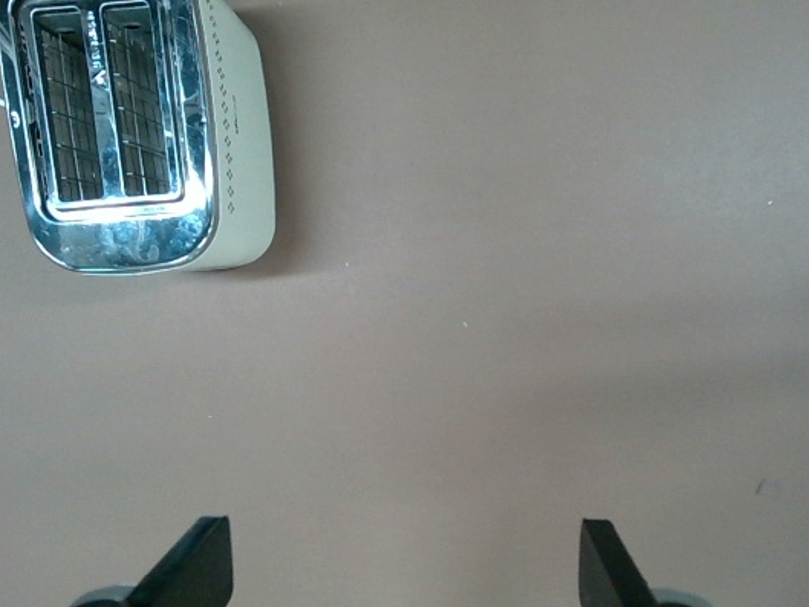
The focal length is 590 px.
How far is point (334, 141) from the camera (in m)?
0.61
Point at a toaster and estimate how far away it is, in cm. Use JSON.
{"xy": [136, 95], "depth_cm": 45.9}
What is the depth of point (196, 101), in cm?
43.9
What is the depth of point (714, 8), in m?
0.59
